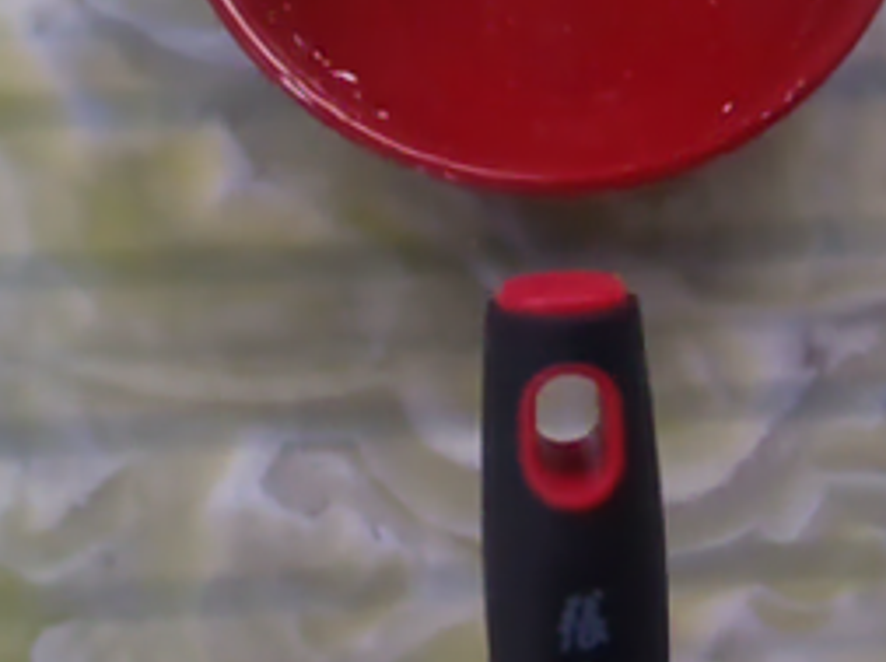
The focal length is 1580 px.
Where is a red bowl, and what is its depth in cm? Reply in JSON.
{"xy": [548, 43], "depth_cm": 38.2}
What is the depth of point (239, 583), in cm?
37.2
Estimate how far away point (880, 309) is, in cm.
38.6
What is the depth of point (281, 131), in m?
0.385
